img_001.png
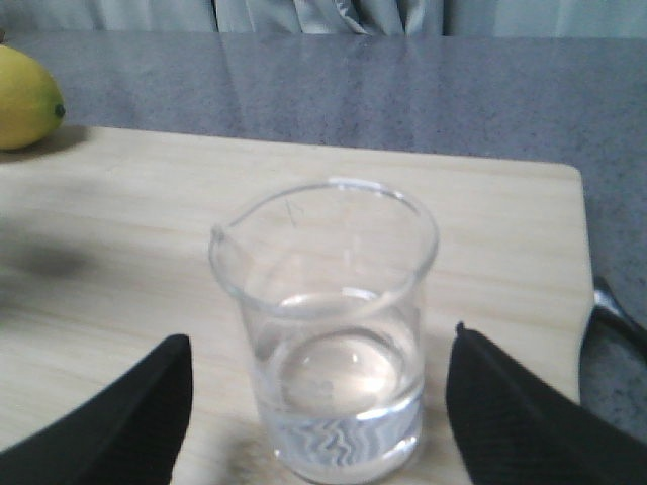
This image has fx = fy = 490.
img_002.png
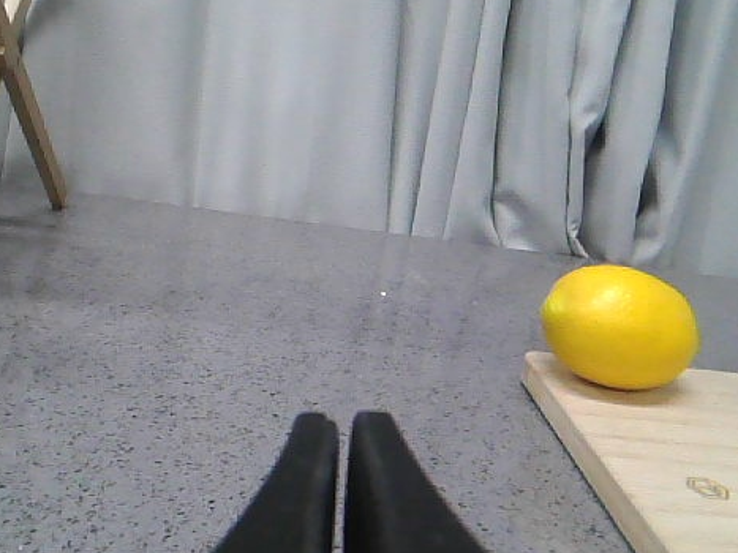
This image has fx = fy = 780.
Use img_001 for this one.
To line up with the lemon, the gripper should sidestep left.
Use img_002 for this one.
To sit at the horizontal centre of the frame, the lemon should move left.
